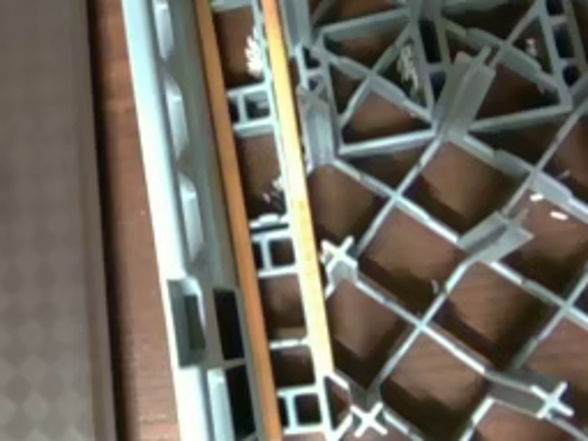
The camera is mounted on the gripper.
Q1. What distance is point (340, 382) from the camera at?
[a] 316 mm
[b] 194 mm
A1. [a] 316 mm

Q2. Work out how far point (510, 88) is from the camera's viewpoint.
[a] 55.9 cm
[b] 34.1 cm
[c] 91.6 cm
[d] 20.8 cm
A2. [b] 34.1 cm

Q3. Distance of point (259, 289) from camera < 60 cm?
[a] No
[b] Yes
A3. [b] Yes

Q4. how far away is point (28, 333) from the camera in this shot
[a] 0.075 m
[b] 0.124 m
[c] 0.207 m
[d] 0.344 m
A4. [d] 0.344 m

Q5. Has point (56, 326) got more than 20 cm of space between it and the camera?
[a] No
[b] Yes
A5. [b] Yes

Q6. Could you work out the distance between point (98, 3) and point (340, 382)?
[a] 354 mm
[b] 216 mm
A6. [b] 216 mm

